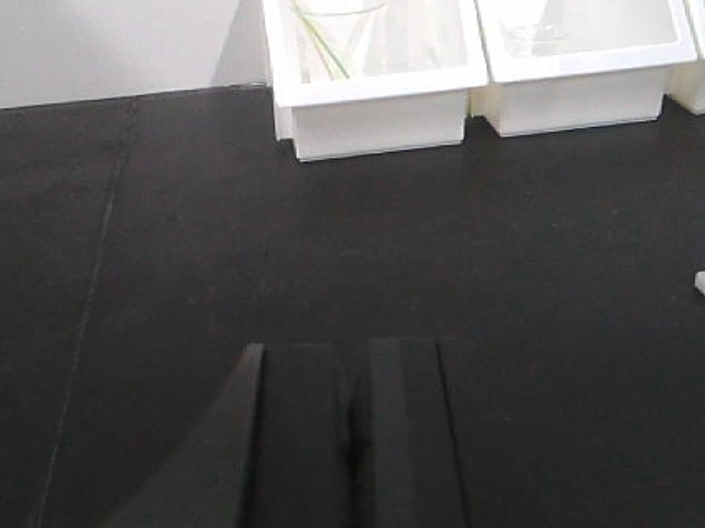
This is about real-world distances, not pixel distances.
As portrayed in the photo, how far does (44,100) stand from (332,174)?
34.1 centimetres

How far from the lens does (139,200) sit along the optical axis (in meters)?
0.58

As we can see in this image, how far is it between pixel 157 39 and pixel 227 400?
71.4cm

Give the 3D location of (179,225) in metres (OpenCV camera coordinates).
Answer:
(-0.115, -0.025, 0.542)

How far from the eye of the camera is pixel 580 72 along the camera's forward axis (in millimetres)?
590

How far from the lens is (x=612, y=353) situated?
401mm

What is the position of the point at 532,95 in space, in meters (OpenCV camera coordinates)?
(0.135, -0.126, 0.610)

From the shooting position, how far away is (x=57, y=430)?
37.9 centimetres

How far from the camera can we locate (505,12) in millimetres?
783

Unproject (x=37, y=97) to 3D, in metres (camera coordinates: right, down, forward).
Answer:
(-0.298, -0.158, 0.767)

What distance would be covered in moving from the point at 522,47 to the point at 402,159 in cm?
26.3

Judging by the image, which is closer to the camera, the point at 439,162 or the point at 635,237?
the point at 635,237

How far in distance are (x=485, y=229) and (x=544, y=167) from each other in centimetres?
10.0

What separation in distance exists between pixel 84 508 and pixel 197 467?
0.28 metres

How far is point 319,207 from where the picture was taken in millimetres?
551

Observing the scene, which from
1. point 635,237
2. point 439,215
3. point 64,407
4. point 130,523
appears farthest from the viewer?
point 439,215

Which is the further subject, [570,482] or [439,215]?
[439,215]

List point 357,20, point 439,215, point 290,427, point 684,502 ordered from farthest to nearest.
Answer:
point 357,20
point 439,215
point 684,502
point 290,427

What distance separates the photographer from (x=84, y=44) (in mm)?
749

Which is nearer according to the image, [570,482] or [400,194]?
[570,482]

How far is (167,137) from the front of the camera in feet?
2.22

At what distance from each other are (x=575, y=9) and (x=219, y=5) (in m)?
0.33

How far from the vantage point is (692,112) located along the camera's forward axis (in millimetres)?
651
